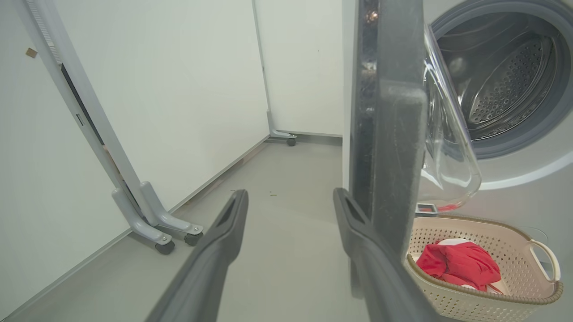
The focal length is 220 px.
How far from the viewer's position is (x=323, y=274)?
56.7cm

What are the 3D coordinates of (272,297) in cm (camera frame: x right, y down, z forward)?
(-3.6, 29.9, 50.8)

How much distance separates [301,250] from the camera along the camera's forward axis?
2.025 ft

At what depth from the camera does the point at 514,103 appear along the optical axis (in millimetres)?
436

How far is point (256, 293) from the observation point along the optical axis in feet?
1.68

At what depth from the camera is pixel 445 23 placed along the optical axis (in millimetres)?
402

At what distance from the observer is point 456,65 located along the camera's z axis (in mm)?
458

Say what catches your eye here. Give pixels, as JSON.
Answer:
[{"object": "bare steel drum", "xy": [506, 85]}, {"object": "cream basket", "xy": [492, 304]}, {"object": "red clothes", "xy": [461, 266]}]

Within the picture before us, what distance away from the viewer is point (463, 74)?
1.520 feet

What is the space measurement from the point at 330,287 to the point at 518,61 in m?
0.63

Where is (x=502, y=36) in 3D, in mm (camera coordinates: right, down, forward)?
(414, -260, 395)

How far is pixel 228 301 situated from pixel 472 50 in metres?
0.76

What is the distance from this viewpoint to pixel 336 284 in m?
0.55

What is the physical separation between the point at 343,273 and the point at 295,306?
0.15 m
